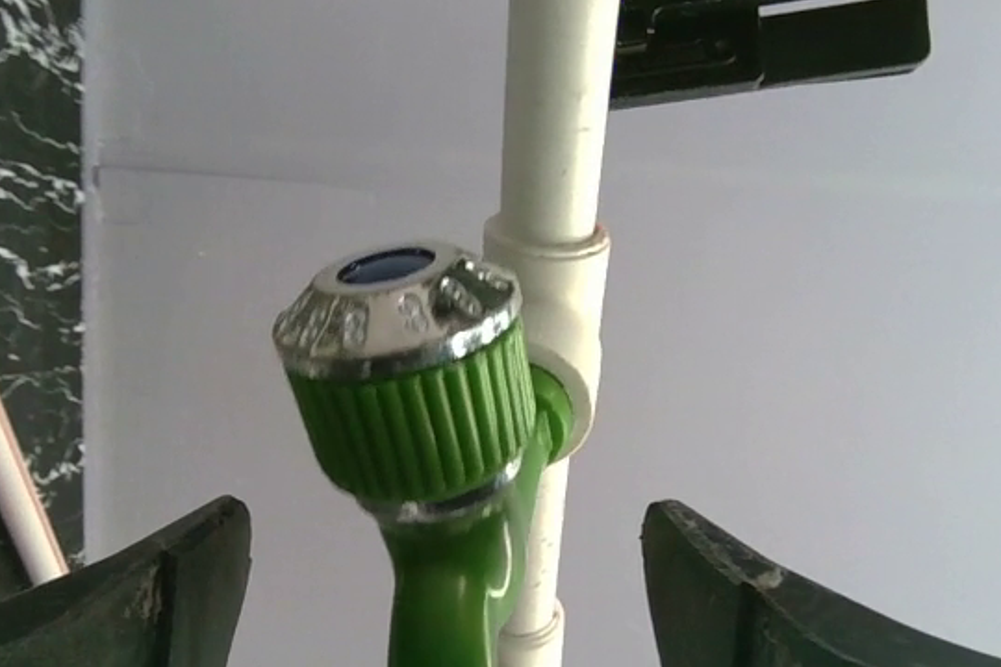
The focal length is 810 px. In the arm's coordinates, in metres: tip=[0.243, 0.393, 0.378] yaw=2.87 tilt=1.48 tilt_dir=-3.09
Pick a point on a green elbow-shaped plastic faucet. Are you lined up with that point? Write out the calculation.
Green elbow-shaped plastic faucet: at (436, 421)
Spot straight below the gripper: left of the picture
Error right in the picture ≈ -0.020 m (as if seen from straight overhead; perspective puts the point's pixel right of the landing spot)
Error up in the picture ≈ 0.032 m
Picture right, in the arm's axes = (cos(yaw), sin(yaw)) = (cos(2.87), sin(2.87)) = (-0.963, 0.268)
Picture up, in the arm's axes = (-sin(yaw), cos(yaw)) = (-0.268, -0.963)
Move = error right × picture right + error up × picture up = -0.020 × (-0.963, 0.268) + 0.032 × (-0.268, -0.963) = (0.011, -0.036) m
New position = tip + move = (0.243, 0.393) + (0.011, -0.036) = (0.254, 0.357) m
Distance to move = √(0.011² + (-0.036)²) = 0.038 m
Lined up (within 0.02 m)? 0.038 ≥ 0.02, so no
